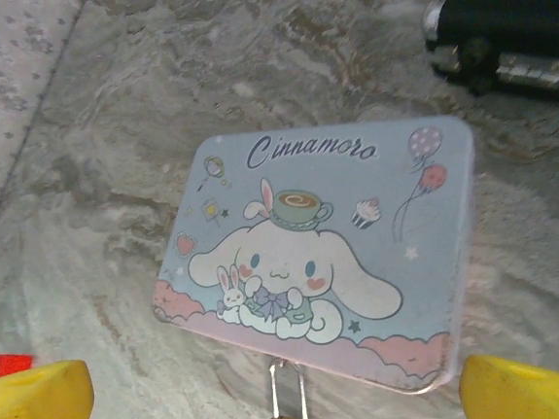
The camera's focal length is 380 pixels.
Where would you grab the small red block at <9, 366>, its left or right side, to pull it in toward the middle of the image?
(A) left
(B) right
-> B
Would a sideways shift to the camera's left take the gripper away from or toward the small red block at <9, 366>?
(A) toward
(B) away from
-> A
